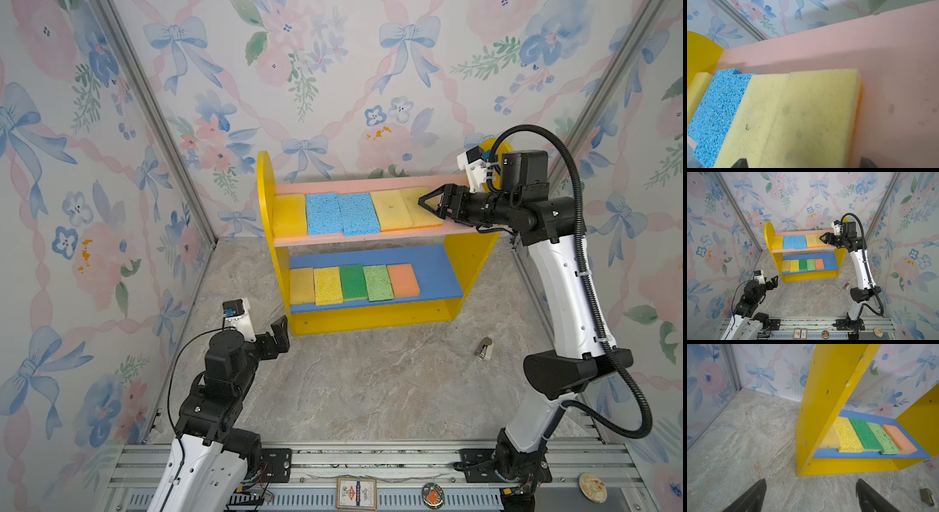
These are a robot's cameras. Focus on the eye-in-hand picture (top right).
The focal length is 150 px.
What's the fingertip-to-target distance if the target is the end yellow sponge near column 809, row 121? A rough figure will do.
0.03 m

